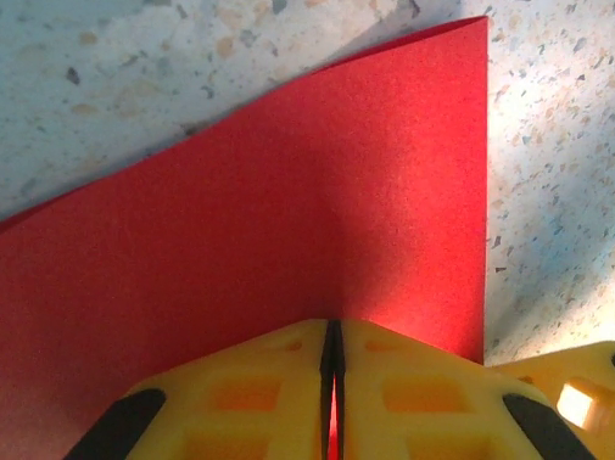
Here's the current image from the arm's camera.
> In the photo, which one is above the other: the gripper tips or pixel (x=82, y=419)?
the gripper tips
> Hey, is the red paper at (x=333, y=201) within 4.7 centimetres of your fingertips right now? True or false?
true
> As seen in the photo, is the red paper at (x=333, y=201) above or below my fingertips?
above
